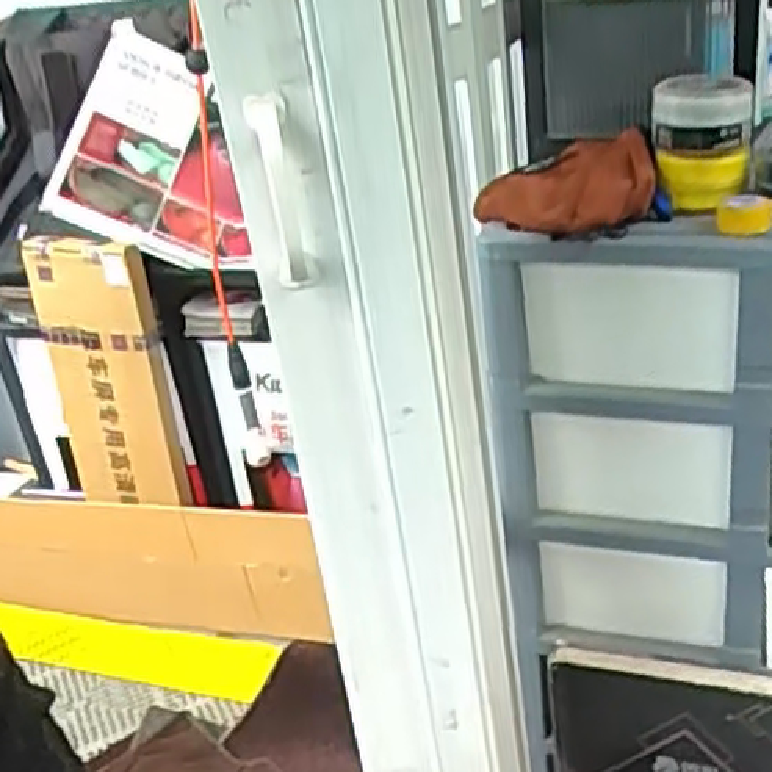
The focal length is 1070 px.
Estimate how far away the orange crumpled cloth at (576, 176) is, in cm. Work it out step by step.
Edges: (473, 215), (655, 169)
True size ≈ 18.9 cm
Apparent size = sqrt((655 - 473)^2 + (215 - 169)^2) = 188 px
Depth = focal length * true size / apparent size = 1070 * 18.9 / 188 = 107.6 cm
